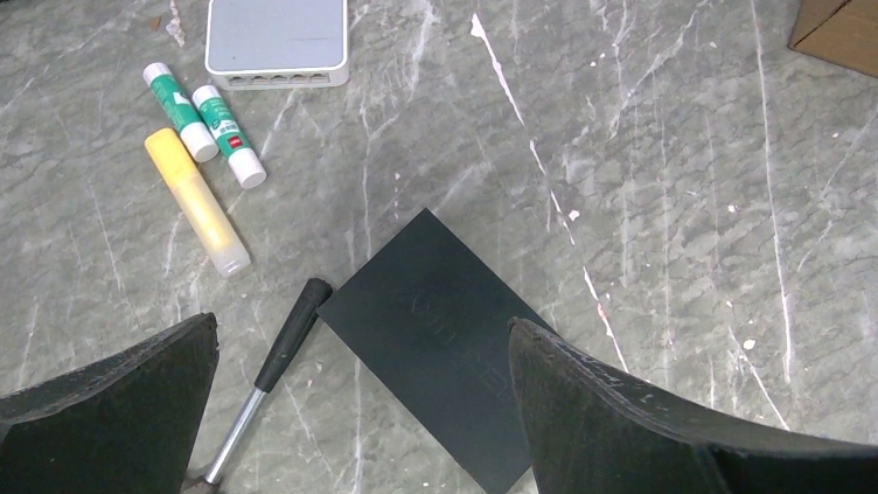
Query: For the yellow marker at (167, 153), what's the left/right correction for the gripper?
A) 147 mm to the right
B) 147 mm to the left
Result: B
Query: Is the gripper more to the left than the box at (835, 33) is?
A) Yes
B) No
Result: A
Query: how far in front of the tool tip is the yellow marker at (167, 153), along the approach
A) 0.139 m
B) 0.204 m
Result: B
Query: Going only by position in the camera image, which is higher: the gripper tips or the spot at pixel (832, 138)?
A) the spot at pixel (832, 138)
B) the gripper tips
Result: A
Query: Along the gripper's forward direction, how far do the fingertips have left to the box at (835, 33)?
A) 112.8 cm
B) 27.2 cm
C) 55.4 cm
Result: B
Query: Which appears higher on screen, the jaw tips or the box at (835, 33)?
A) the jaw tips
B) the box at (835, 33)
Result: B
